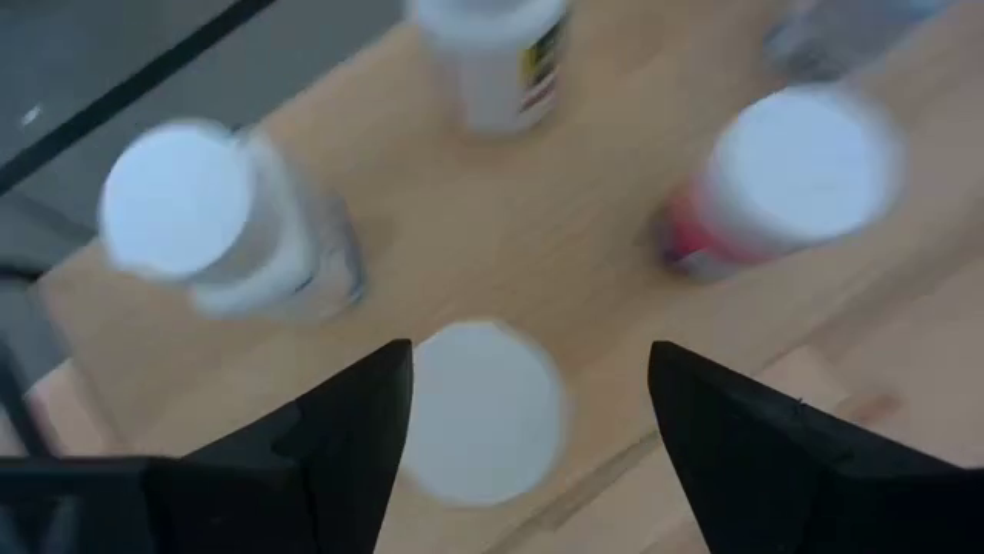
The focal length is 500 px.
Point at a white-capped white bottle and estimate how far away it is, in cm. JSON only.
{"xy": [217, 228], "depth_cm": 11.9}
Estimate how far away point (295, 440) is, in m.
0.062
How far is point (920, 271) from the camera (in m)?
0.324
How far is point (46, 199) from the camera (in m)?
1.280
